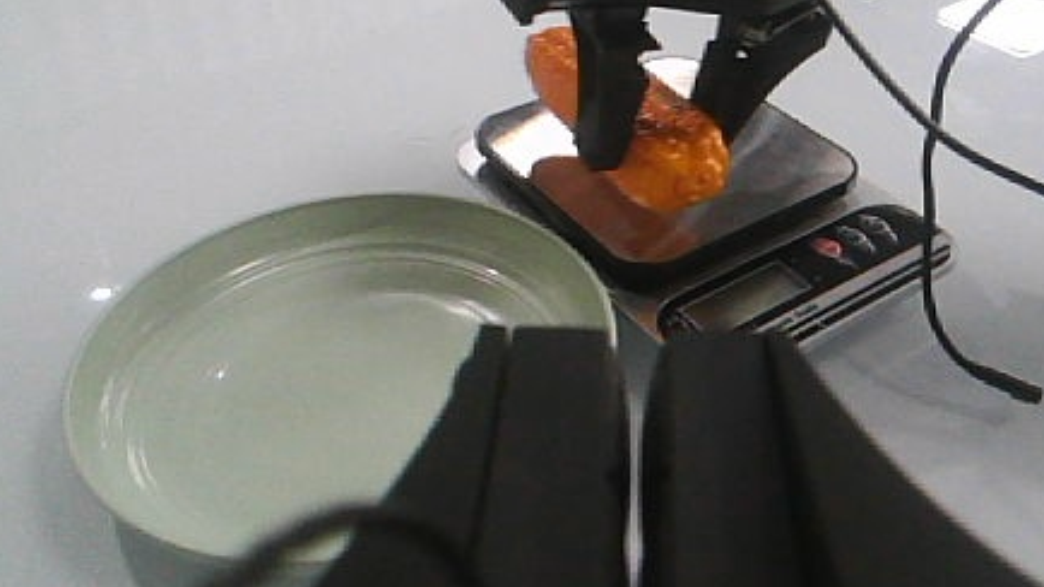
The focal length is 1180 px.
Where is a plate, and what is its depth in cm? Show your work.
Pixel: (261, 386)
Opposite edges: (99, 496), (517, 216)
Span in pixels = √((517 - 99)² + (496 - 216)²) = 503 px
Real span ≈ 19.1 cm
Distance = focal length · real span / span in pixels = 1180 · 19.1 / 503 = 44.8 cm
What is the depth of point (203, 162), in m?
0.60
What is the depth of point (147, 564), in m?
0.39
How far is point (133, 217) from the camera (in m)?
0.56
